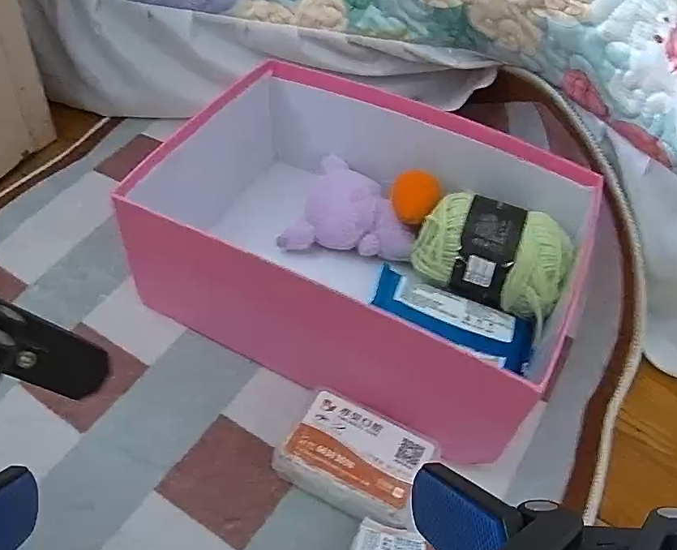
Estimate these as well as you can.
Find out if the spot at (358, 503) is farther than 10 cm from the camera
True or false? true
So is the spot at (586, 395) further from the camera than 30 cm, would you say? True or false? true
What depth does the camera see the spot at (601, 311) at (centimeters)? 45.4
Estimate how far from the lens the spot at (366, 423) is. Use centimeters. 35.8
Report the depth value at the spot at (638, 77). Use centimeters. 35.9
